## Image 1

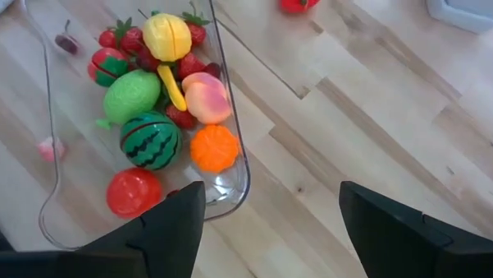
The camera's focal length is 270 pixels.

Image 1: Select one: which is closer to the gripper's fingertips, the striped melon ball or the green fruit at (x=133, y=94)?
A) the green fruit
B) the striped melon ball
B)

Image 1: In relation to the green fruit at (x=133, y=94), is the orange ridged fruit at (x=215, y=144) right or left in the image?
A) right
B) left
A)

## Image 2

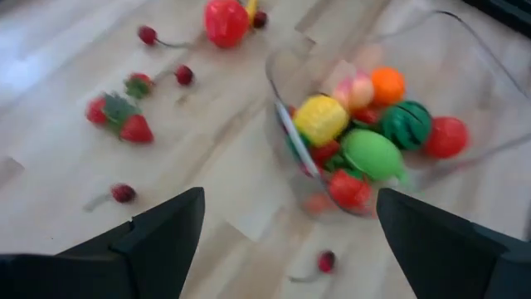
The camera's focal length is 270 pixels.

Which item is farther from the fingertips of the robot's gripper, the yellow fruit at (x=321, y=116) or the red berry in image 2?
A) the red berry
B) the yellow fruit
A)

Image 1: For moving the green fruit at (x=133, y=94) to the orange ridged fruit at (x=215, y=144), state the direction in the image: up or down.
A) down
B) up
A)

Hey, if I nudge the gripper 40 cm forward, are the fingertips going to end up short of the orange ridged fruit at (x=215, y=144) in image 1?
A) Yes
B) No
B)

